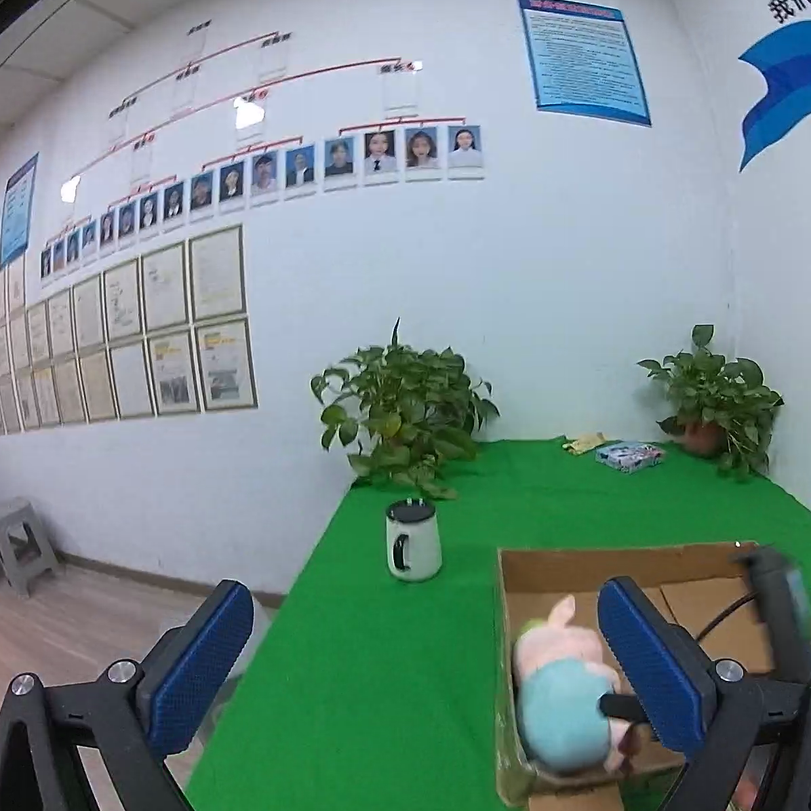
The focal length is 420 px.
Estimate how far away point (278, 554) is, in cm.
165.7
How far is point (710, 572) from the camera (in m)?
0.602
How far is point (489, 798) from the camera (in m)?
0.311
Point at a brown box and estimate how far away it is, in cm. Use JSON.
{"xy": [688, 583], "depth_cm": 59.7}
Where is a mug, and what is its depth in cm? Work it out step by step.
Location: (413, 550)
Edges: (410, 499), (415, 581)
Apparent size = √((415 − 410)² + (581 − 499)²) = 82 px
True size ≈ 14.3 cm
Depth = focal length × true size / apparent size = 420 × 14.3 / 82 = 73.2 cm
